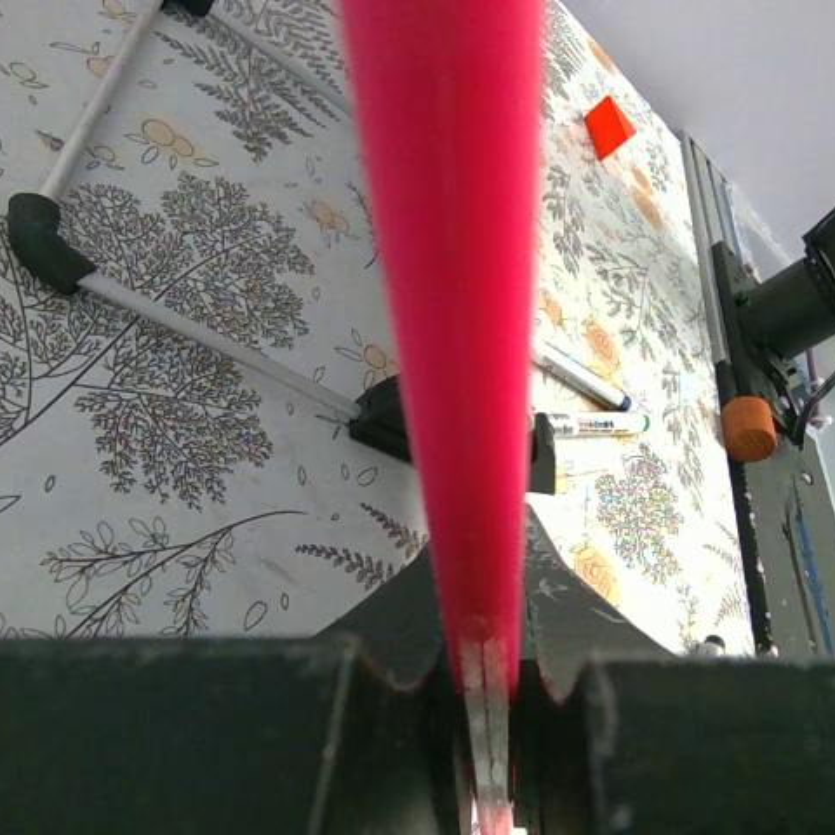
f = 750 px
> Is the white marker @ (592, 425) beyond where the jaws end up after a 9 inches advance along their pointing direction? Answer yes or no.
No
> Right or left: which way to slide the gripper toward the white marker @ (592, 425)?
Right
